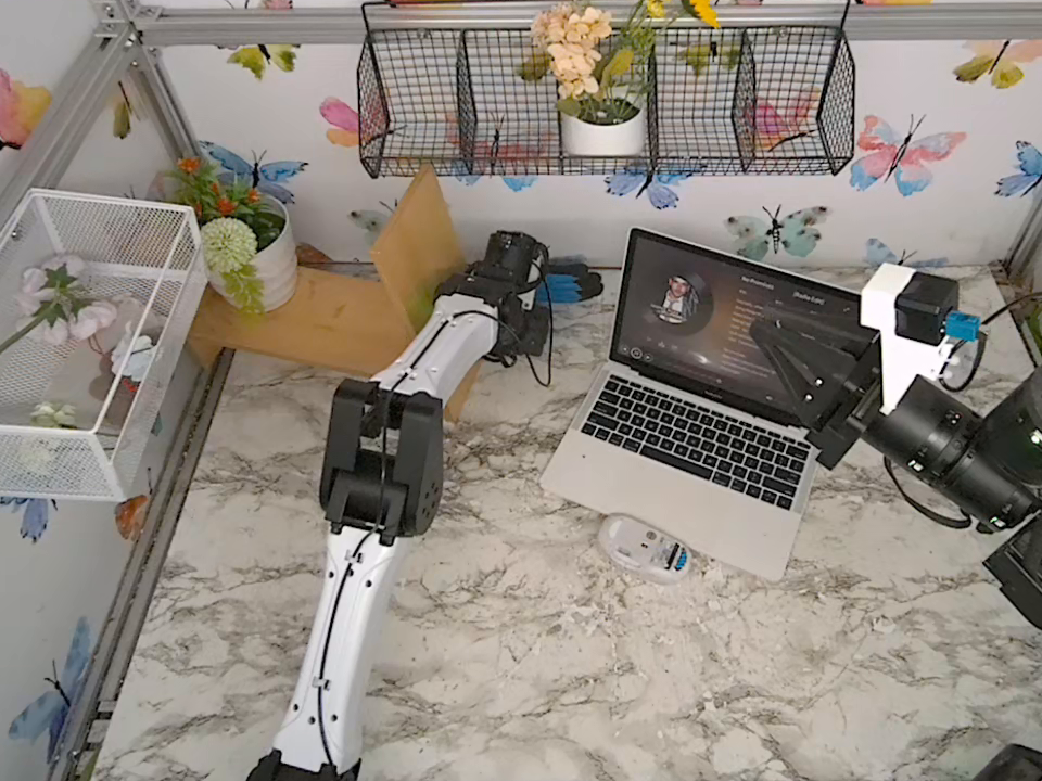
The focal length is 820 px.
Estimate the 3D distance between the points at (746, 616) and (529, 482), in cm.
29.8
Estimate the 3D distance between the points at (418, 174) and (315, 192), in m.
0.310
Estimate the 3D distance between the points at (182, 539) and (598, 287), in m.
0.620
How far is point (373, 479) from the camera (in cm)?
70.2
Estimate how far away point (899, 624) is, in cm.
89.2
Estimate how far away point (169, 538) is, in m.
0.965
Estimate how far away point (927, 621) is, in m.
0.898
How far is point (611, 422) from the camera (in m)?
1.051
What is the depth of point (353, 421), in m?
0.697
